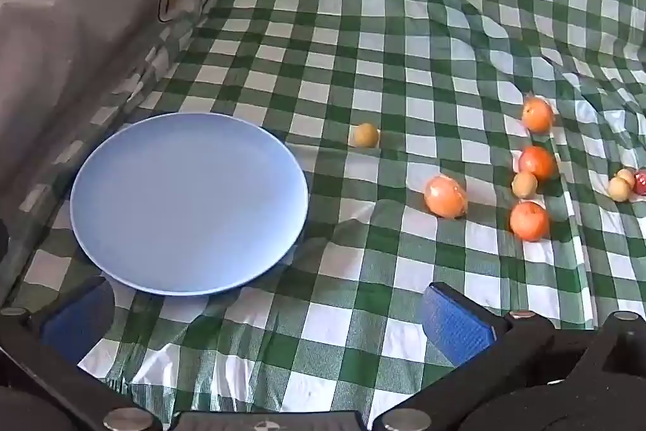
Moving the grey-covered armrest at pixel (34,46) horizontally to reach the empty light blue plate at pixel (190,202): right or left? right
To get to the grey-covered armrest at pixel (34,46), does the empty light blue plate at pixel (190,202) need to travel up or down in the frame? up
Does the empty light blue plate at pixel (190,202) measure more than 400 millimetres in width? No
